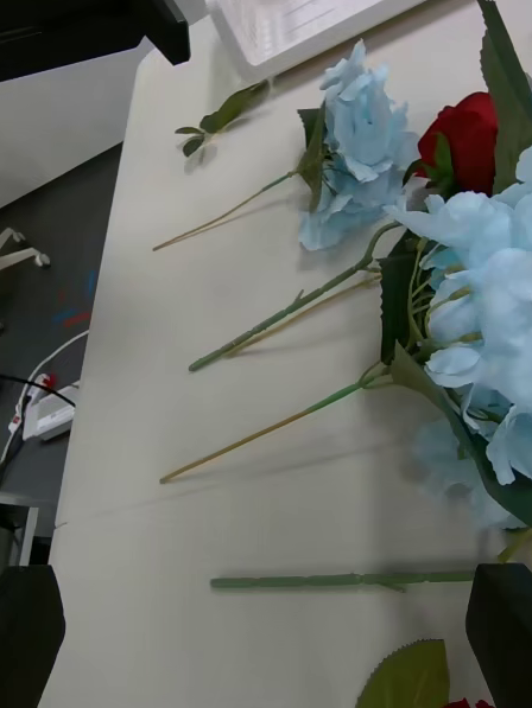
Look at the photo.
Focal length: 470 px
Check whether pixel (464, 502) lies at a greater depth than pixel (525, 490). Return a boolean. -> true
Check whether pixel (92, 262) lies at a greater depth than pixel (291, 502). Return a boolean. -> true
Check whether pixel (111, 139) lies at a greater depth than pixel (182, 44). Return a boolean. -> true
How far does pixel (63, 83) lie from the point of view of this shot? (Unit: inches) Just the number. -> 86.6
